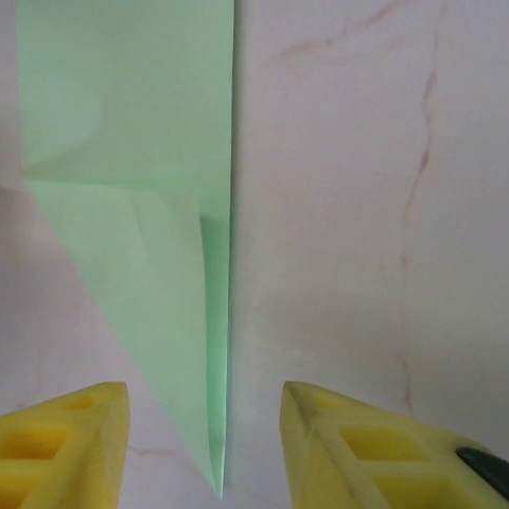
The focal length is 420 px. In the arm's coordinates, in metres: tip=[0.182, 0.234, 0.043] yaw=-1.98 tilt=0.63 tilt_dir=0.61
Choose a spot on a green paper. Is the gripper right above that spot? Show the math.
Green paper: pixel (127, 80)
Spot straight below the gripper: (264, 356)
Gap right in the picture ≈ -0.049 m
Gap up in the picture ≈ 0.082 m
Picture right, in the arm's axes = (cos(yaw), sin(yaw)) = (cos(-1.98), sin(-1.98)) = (-0.398, -0.917)
Picture up, in the arm's axes = (-sin(yaw), cos(yaw)) = (0.917, -0.398)
Move = gap right * picture right + gap up * picture up = -0.049 * (-0.398, -0.917) + 0.082 * (0.917, -0.398) = (0.095, 0.012) m
Goal = tip + move = (0.182, 0.234) + (0.095, 0.012) = (0.277, 0.246) m
Length of the move = sqrt(0.095^2 + 0.012^2) = 0.096 m
Lined up (within 0.02 m)? 0.096 >= 0.02, so no
